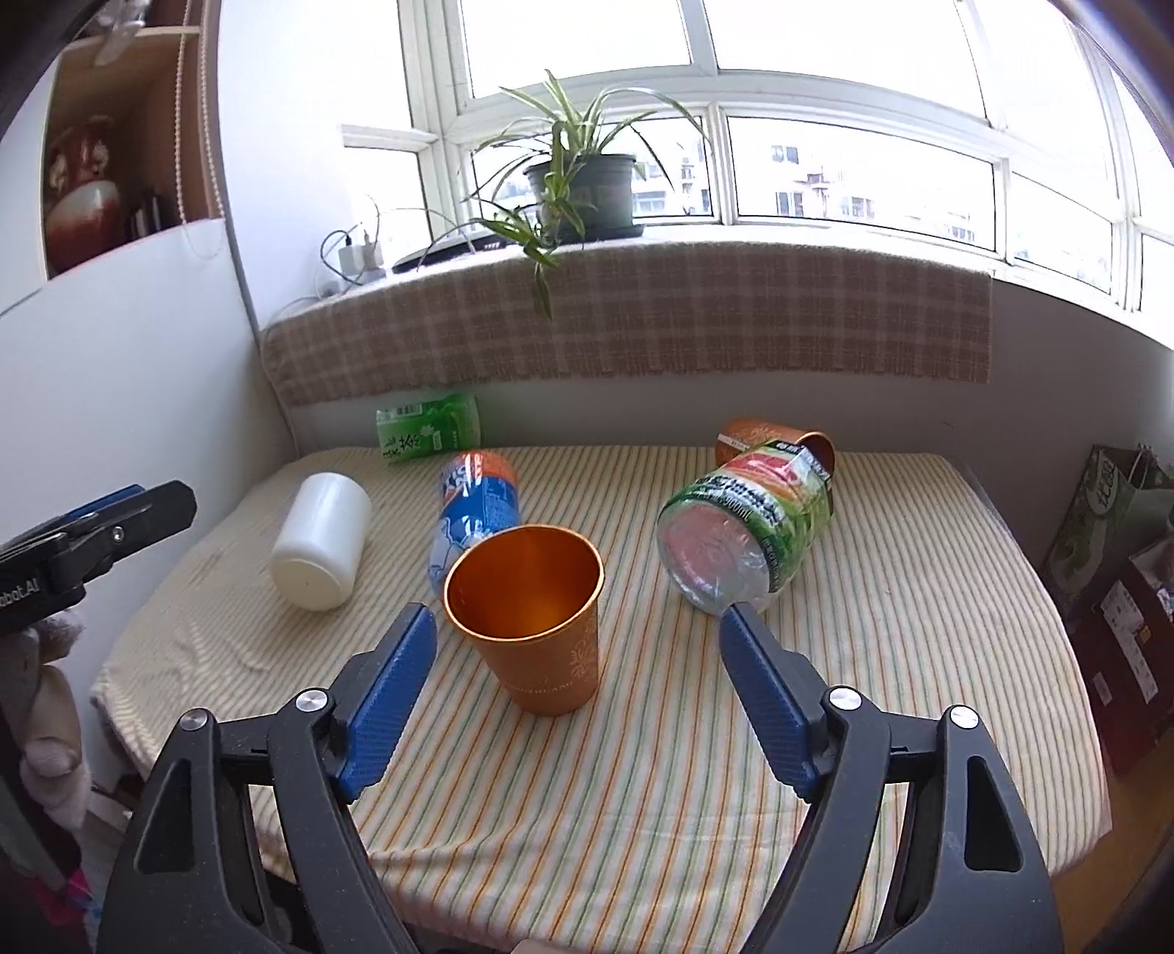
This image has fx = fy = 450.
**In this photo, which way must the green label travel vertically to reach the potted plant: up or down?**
up

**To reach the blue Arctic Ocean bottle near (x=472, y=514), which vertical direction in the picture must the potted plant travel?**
down

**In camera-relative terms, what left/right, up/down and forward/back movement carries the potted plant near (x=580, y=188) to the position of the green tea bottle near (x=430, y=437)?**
16.3 centimeters to the left, 31.0 centimeters down and 0.9 centimeters forward

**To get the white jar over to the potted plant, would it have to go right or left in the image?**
right

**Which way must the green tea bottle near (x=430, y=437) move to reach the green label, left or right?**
right

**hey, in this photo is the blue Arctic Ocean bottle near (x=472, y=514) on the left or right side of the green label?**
left

